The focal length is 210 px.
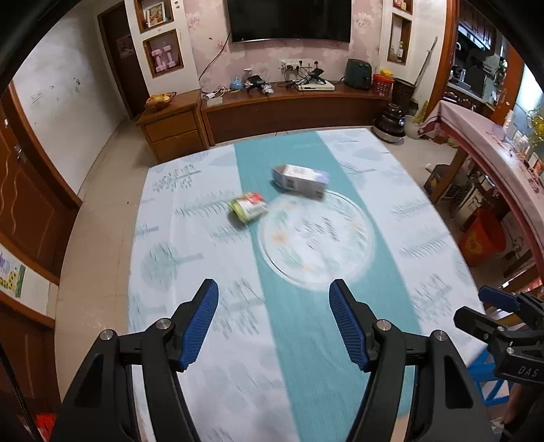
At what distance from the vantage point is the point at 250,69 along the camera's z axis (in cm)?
138.0

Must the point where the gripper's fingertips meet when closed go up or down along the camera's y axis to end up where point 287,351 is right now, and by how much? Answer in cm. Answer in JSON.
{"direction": "down", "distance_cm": 12.7}

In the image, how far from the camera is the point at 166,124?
1226mm

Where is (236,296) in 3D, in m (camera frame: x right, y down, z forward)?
(-0.050, 0.097, 0.292)

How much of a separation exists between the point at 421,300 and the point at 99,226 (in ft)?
6.090

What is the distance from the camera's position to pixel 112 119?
195.6 centimetres

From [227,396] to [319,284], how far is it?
0.692 feet

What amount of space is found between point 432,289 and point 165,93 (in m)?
1.815

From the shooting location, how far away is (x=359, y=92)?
144.5cm

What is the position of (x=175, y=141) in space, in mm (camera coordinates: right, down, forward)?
(-720, -670, 1360)

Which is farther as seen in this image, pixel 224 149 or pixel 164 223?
pixel 224 149

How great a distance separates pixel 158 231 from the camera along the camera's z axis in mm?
363

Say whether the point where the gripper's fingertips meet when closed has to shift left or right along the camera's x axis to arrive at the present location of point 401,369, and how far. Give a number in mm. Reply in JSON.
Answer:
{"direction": "right", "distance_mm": 44}

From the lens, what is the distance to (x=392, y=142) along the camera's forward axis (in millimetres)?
1575

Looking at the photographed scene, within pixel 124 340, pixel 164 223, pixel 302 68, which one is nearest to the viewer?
pixel 124 340

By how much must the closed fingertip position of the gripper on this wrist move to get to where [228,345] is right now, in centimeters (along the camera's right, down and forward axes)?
(-5.8, 12.4, 12.3)

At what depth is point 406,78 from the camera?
4.703ft

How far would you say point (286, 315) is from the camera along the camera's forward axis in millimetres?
274

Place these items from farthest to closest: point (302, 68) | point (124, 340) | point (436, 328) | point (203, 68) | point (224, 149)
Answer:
point (302, 68)
point (203, 68)
point (224, 149)
point (436, 328)
point (124, 340)

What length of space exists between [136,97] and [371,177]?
3354 mm

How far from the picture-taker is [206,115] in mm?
1362

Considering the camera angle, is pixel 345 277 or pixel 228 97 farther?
pixel 228 97

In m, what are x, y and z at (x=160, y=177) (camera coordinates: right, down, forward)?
(-0.272, -0.129, 0.451)

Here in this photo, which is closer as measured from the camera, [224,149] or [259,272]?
[259,272]

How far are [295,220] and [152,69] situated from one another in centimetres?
178.6

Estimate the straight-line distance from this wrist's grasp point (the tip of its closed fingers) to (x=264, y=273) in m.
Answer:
0.183

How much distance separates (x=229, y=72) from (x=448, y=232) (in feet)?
6.189
